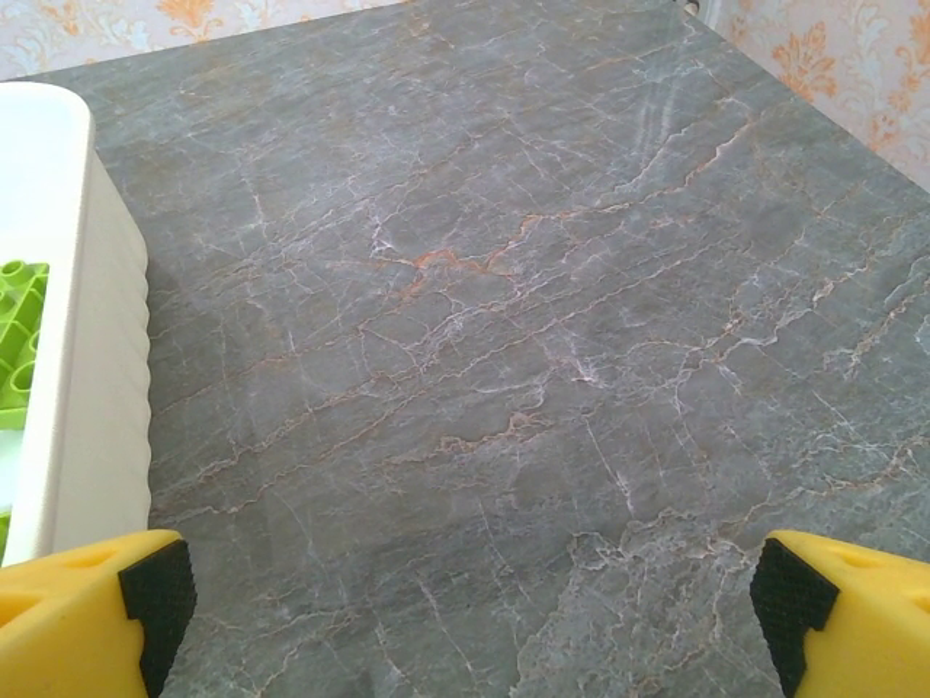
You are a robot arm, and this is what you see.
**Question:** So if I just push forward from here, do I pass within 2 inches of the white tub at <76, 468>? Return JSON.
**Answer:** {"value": false}

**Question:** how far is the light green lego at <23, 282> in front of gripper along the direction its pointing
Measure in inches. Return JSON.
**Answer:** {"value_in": 5.4}

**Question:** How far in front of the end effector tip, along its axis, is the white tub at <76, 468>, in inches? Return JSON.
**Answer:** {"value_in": 1.1}

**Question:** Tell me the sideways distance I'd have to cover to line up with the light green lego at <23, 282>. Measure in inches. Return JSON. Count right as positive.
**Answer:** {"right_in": -6.9}

